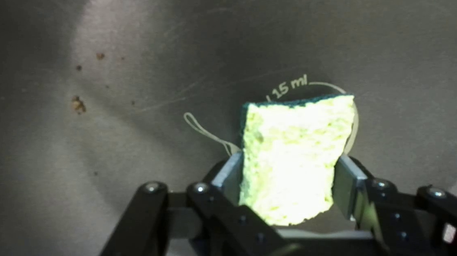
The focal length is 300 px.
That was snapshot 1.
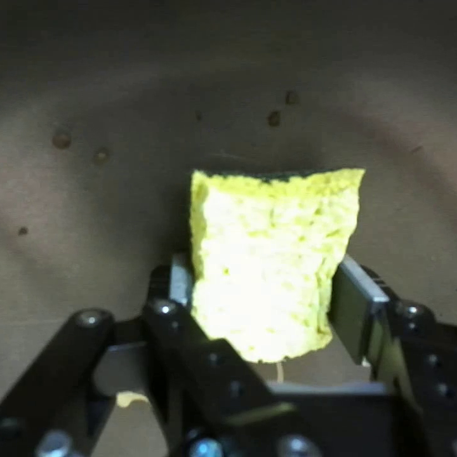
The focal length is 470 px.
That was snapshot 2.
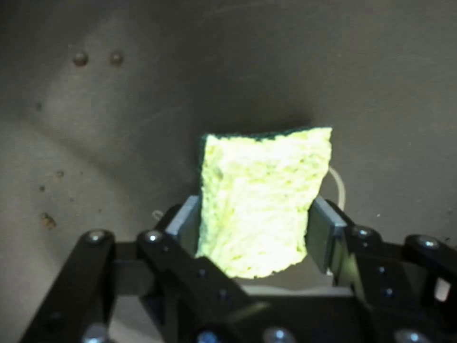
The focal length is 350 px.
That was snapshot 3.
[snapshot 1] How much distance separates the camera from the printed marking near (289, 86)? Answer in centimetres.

It's roughly 14.7 cm from the lens.

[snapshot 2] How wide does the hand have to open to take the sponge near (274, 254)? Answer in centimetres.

I'd say 4.5 cm.

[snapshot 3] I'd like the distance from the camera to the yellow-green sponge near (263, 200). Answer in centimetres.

14.2 cm or so.

